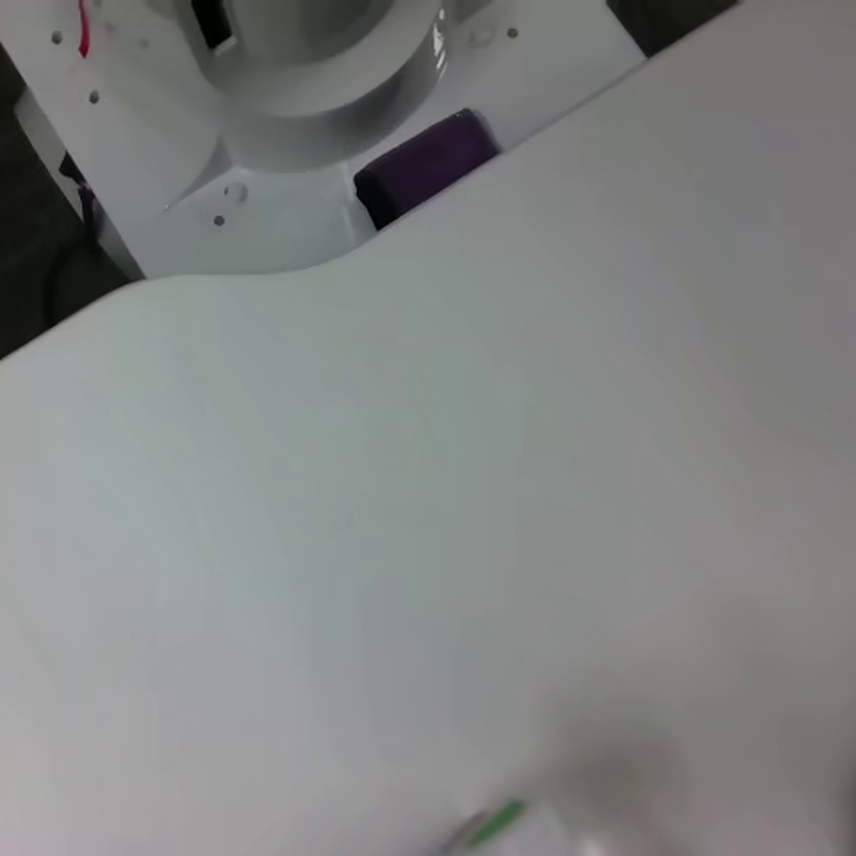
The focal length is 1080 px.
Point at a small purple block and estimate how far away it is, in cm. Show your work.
Location: (428, 157)
Edges: (363, 203), (486, 127)
Size in the image = sqrt((486 - 363)^2 + (203 - 127)^2) = 145 px
Actual size: about 10.1 cm
Depth = focal length * actual size / size in the image = 1080 * 10.1 / 145 = 75.2 cm
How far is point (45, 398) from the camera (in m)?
0.275
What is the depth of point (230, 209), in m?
0.801
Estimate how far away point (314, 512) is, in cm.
26.3
